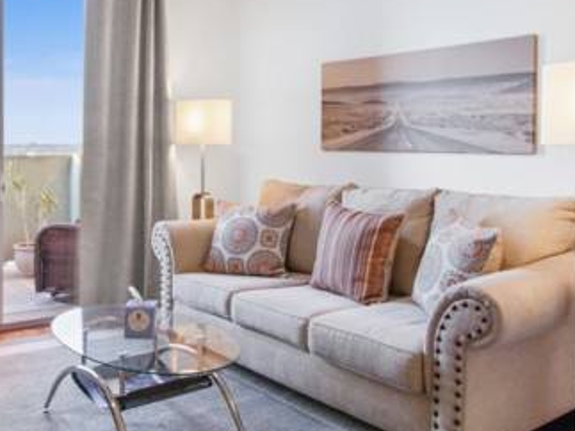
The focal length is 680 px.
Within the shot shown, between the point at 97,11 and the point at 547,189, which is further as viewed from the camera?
the point at 97,11

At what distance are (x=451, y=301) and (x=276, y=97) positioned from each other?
2.59 m

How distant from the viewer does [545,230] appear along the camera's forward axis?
2762 mm

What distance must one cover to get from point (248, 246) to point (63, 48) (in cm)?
191

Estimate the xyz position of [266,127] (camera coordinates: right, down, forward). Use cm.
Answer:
(-16, -62, 465)

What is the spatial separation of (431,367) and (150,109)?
2.66m

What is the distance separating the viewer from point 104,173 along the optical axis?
13.7ft

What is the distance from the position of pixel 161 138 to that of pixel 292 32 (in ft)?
3.65

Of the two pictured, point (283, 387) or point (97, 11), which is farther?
point (97, 11)

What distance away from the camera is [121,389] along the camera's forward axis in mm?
2514

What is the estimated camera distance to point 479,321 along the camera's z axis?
2.21 meters

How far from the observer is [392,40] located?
373cm

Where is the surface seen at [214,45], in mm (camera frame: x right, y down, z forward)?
(-528, -1222, 4743)

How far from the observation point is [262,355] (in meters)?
3.08

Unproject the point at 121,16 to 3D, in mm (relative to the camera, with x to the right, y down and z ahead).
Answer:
(-1067, -1278, 4205)

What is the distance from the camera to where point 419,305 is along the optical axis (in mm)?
2865

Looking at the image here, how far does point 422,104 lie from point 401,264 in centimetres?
91

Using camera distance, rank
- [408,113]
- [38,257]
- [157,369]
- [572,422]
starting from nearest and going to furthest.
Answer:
[157,369]
[572,422]
[408,113]
[38,257]

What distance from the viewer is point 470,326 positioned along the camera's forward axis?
2.22 m

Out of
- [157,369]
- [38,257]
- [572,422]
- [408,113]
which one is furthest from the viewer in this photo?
[38,257]

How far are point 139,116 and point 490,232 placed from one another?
248 centimetres

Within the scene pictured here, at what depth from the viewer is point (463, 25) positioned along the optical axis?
337cm

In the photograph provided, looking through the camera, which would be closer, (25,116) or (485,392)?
(485,392)
